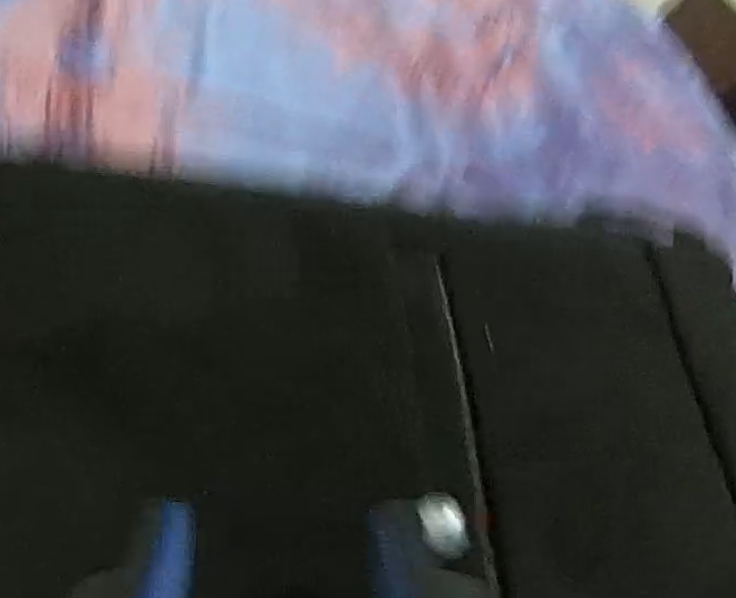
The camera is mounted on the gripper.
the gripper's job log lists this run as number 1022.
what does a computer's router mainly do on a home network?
passes data between devices and the internet

More than 10 centimeters between the camera and the point at column 306, row 363?
yes

Camera-to-point column 715, row 240 range in cm? Tell me briefly.
Maybe 57.9 centimeters.

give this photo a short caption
gripper over a dark surface, colorful material behind

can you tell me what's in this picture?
it's a blurry close-up of a dark surface with thin lines running along it, a pink, blue and purple patterned material across the top, and two blue-edged gripper fingers at the bottom.

Compare point column 138, row 264 with point column 35, row 401: which one is closer to the camera? Answer in a sentence.
Point column 35, row 401 is closer to the camera.

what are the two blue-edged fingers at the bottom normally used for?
they're for gripping and picking things up.

How far does the camera sit from point column 732, row 424 in cm? Answer in a sentence.
That's 24.2 centimeters.

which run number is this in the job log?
run 1022

